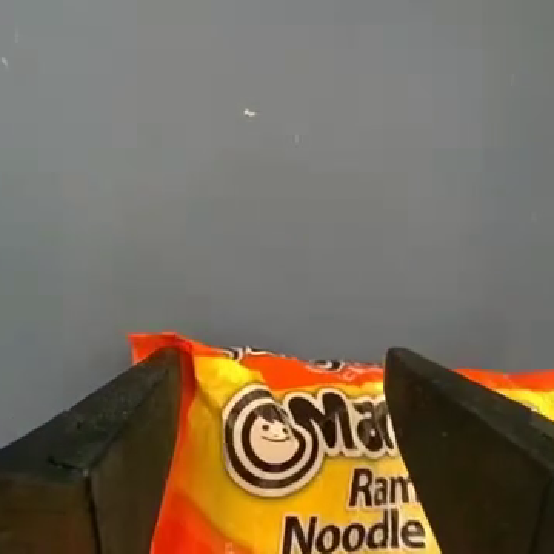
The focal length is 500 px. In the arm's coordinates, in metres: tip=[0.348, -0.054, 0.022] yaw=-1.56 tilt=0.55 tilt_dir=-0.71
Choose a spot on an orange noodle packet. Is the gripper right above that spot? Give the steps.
Orange noodle packet: pixel (336, 453)
Going straight down, the gripper lands at: (286, 368)
Gap right in the image ~ 0.009 m
Gap up in the image ~ -0.018 m
Image right, in the arm's axes = (cos(yaw), sin(yaw)) = (cos(-1.56), sin(-1.56)) = (0.011, -1.000)
Image up, in the arm's axes = (-sin(yaw), cos(yaw)) = (1.000, 0.011)
Move = gap right * image right + gap up * image up = 0.009 * (0.011, -1.000) + (-0.018) * (1.000, 0.011) = (-0.018, -0.009) m
New position = tip + move = (0.348, -0.054) + (-0.018, -0.009) = (0.330, -0.063) m
Length of the move = sqrt((-0.018)**2 + (-0.009)**2) = 0.02012 m
Lined up (within 0.02 m)? 0.02012 >= 0.02, so no
